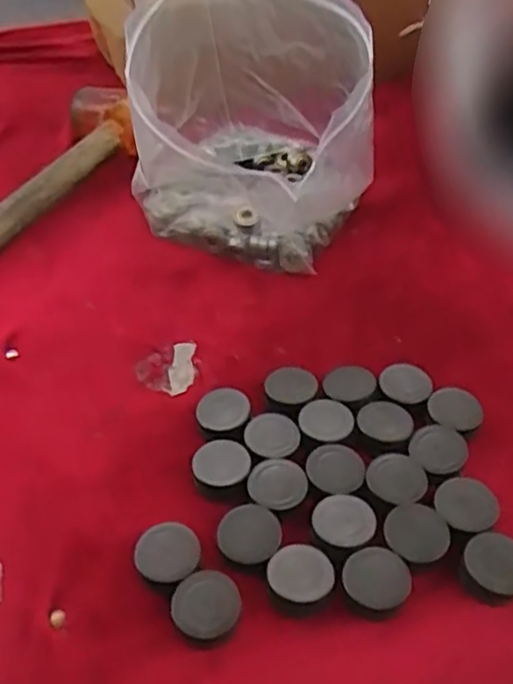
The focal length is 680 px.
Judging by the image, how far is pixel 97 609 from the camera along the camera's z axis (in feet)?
1.097

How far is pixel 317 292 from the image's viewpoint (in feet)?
1.654

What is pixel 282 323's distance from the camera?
18.88 inches

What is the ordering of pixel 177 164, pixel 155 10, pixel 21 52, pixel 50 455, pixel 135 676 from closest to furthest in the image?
pixel 135 676 → pixel 50 455 → pixel 155 10 → pixel 177 164 → pixel 21 52

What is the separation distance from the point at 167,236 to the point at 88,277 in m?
0.071

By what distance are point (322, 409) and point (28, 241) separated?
29.7cm

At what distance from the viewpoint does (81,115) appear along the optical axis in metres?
0.660

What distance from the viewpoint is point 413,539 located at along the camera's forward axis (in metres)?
0.348

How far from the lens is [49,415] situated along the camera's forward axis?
0.429 m

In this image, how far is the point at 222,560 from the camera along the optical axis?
0.344 m

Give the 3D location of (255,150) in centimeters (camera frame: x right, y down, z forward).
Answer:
(-0.1, -17.2, 61.5)

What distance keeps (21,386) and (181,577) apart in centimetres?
18.9

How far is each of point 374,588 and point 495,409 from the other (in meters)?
0.161

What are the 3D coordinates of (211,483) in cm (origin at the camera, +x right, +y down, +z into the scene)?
(-2.5, 7.8, 37.3)

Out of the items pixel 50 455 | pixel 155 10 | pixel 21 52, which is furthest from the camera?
pixel 21 52

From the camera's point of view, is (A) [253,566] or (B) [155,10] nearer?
(A) [253,566]

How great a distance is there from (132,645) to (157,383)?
0.568ft

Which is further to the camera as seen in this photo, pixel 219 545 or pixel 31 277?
pixel 31 277

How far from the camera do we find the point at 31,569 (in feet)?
1.161

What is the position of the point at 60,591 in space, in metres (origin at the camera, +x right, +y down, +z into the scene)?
(-0.099, 0.126, 0.341)

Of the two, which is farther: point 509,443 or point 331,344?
point 331,344

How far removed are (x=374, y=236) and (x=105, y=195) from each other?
0.767ft

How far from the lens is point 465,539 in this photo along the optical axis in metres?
0.348
